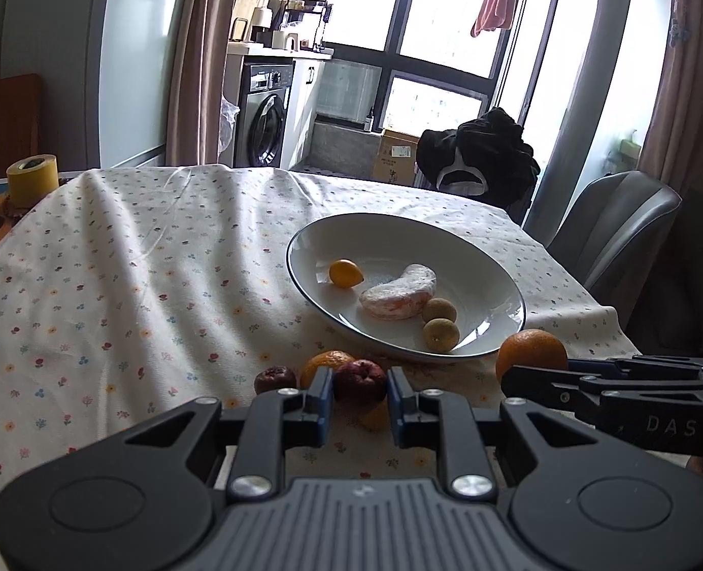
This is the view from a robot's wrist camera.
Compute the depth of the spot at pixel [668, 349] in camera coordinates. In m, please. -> approximately 1.007 m
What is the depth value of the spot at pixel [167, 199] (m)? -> approximately 0.422 m
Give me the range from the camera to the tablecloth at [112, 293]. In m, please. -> approximately 0.263 m
